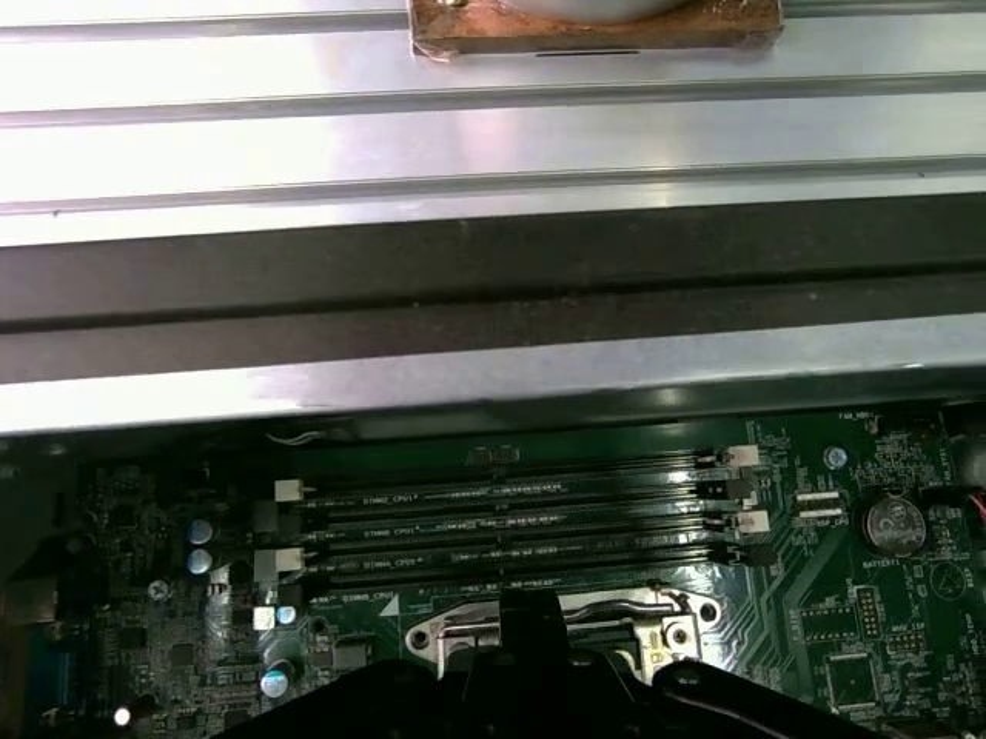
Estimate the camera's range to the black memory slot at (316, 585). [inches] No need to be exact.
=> 8 in
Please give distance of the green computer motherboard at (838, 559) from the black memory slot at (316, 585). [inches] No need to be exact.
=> 7 in
